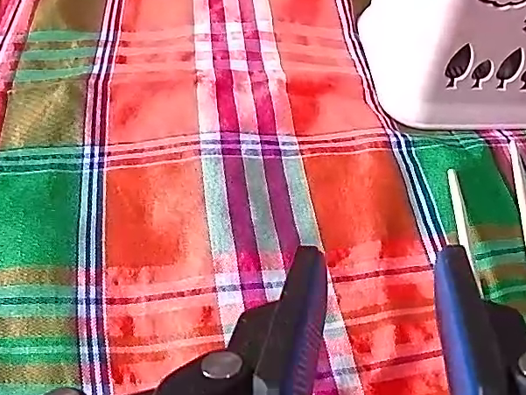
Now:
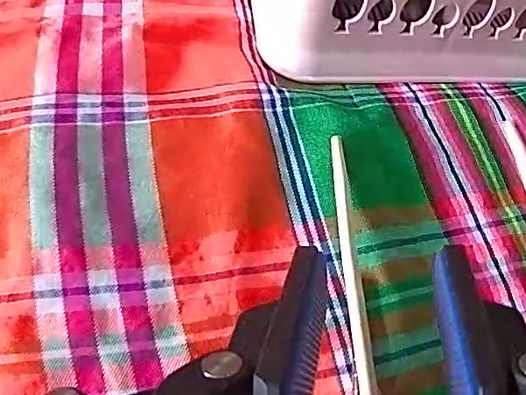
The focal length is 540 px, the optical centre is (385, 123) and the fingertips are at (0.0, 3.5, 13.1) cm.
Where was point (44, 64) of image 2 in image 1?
[205, 108]
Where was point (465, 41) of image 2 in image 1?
out of view
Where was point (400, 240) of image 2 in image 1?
[502, 250]
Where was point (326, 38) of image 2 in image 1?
[439, 92]
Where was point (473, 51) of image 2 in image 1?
out of view
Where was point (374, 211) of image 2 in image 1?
[483, 227]
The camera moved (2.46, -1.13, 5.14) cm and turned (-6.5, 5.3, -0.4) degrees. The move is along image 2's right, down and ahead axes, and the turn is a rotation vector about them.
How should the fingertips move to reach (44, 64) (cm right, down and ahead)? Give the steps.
Match in image 1: (205, 108)
Lens distortion: too large to triangulate
Estimated depth ≈ 17.3 cm
Right of the camera ≈ -12.9 cm
Down from the camera ≈ -2.2 cm
Offset = (right, down, depth) − fingertips = (-12.9, -2.2, 17.3) − (0.0, 3.5, 13.1) = (-12.9, -5.7, 4.2) cm
Between the fingers? no
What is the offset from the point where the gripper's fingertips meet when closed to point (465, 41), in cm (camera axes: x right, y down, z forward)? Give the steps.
Match in image 1: out of view, so can't triangulate
Estimated depth ≈ 23.1 cm
Right of the camera = (x − centre x) × depth / focal length = (465 − 385) × 23.1 / 540 = 3.4 cm
Down from the camera = (y − centre y) × depth / focal length = (41 − 123) × 23.1 / 540 = -3.5 cm
Offset = (right, down, depth) − fingertips = (3.4, -3.5, 23.1) − (0.0, 3.5, 13.1) = (3.4, -7.0, 10.0) cm
Between the fingers? no
